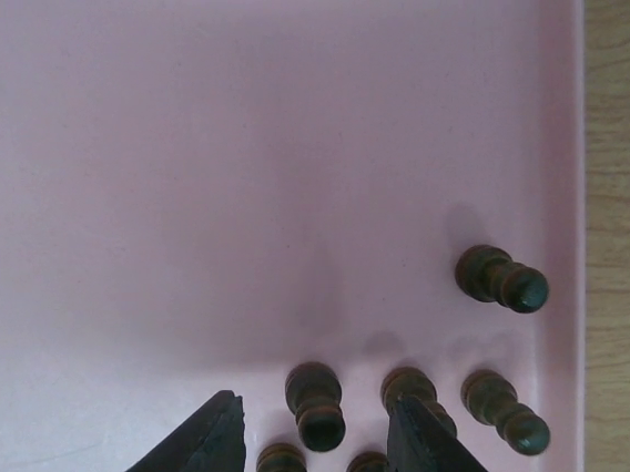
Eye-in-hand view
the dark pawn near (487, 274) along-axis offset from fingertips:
0.03 metres
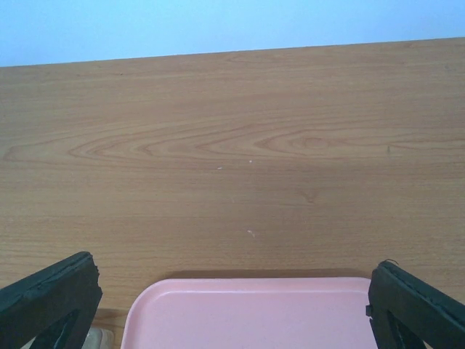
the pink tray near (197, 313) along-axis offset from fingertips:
0.09 metres
